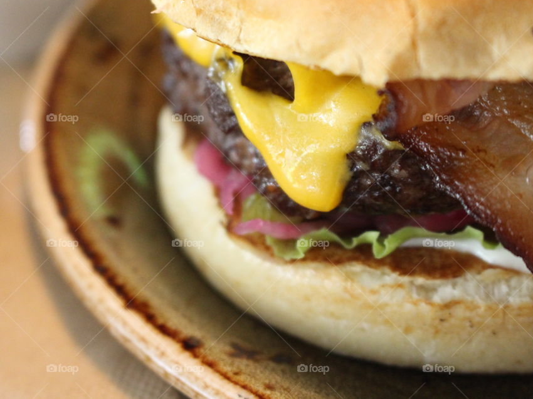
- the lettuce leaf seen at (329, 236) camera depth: 16 centimetres
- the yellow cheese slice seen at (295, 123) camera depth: 15 centimetres
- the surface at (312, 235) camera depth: 17 centimetres
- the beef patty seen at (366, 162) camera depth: 15 centimetres
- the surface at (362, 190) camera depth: 16 centimetres
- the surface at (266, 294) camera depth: 17 centimetres
